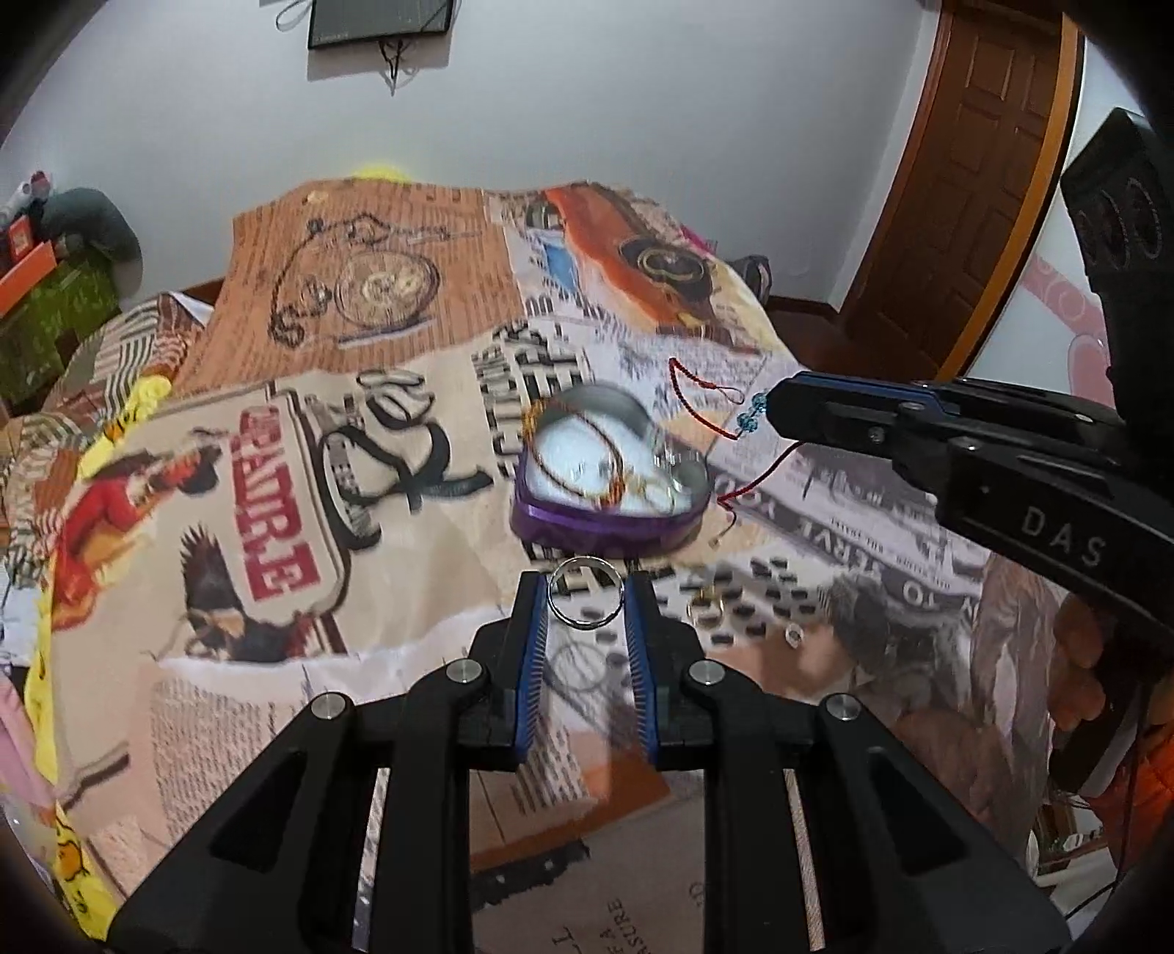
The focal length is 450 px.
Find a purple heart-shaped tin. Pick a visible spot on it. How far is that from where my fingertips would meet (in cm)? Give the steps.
Where the fingertips would meet: at (587, 591), depth: about 13.1 cm
Purple heart-shaped tin: at (562, 525), depth: about 19.9 cm
Ahead = object depth - fingertip depth = 19.9 - 13.1 = 6.8 cm
Right of the fingertips: about -1.1 cm
Down from the fingertips: about -1.2 cm
Straight-line distance = sqrt(ahead^2 + right^2 + down^2) = sqrt(6.8^2 + (-1.1)^2 + (-1.2)^2) = 7.0 cm
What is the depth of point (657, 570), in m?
0.218
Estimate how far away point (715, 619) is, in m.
0.199
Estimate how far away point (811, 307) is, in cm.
195.8
